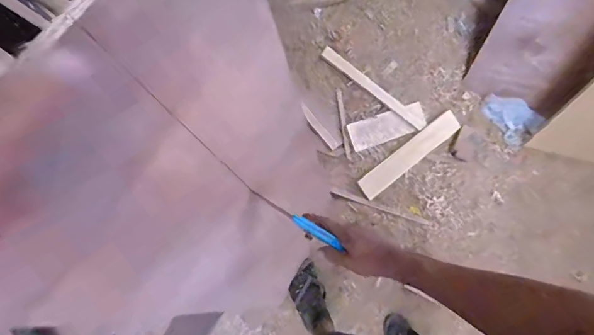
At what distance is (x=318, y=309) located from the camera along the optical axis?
122.4 cm

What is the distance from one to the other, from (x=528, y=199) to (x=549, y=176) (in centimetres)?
15.9

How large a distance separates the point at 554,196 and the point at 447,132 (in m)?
0.573

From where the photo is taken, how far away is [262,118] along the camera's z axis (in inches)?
49.96

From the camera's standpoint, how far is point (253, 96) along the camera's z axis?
4.205 ft

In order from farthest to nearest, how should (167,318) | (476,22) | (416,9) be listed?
(476,22) → (416,9) → (167,318)

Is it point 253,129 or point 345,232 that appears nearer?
point 345,232

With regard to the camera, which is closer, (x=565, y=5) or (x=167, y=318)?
(x=167, y=318)

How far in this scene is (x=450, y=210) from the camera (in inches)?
56.40

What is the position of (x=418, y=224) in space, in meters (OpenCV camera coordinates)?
(0.478, 0.225, 1.413)

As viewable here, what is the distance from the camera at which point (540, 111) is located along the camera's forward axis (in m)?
1.474

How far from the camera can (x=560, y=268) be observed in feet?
4.800

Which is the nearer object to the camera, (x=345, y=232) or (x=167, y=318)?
(x=345, y=232)

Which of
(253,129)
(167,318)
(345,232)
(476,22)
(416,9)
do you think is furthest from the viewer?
(476,22)

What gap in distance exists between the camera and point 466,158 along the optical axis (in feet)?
4.836

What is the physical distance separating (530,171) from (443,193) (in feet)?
1.337

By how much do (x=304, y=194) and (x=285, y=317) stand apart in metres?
0.468

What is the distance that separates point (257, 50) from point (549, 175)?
1.336 metres

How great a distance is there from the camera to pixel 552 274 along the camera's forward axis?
56.87 inches

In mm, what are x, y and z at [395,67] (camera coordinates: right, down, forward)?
(399, -404, 1452)

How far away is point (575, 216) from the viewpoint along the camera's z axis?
5.145 ft

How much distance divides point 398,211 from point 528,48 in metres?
0.789

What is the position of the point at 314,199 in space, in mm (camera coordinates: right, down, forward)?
(64, 120, 1324)
